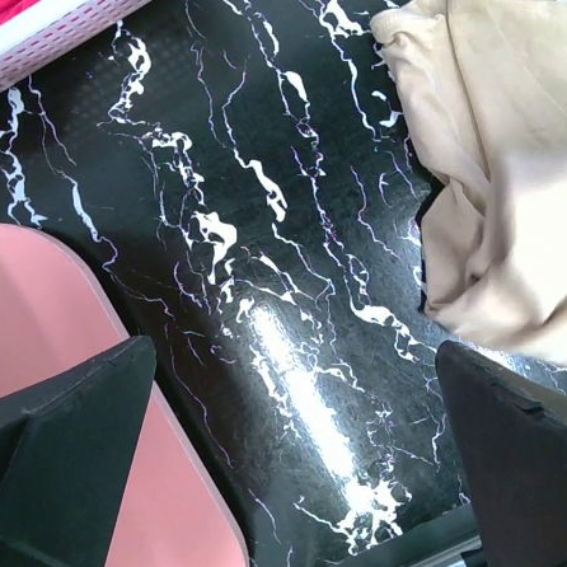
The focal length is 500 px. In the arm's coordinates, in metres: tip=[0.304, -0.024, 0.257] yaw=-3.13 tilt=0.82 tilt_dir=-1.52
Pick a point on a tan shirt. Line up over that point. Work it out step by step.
Tan shirt: pixel (552, 112)
Spot straight below the gripper: (311, 299)
Offset right in the picture ~ 0.166 m
Offset up in the picture ~ 0.133 m
Picture right, in the arm's axes = (cos(yaw), sin(yaw)) = (cos(-3.13), sin(-3.13)) = (-1.000, -0.012)
Picture up, in the arm's axes = (-sin(yaw), cos(yaw)) = (0.012, -1.000)
Move = offset right * picture right + offset up * picture up = 0.166 * (-1.000, -0.012) + 0.133 * (0.012, -1.000) = (-0.164, -0.135) m
Target = tip + move = (0.304, -0.024) + (-0.164, -0.135) = (0.140, -0.159) m
Distance to move = sqrt((-0.164)**2 + (-0.135)**2) = 0.212 m
Lined up already (within 0.02 m)? 0.212 >= 0.02, so no
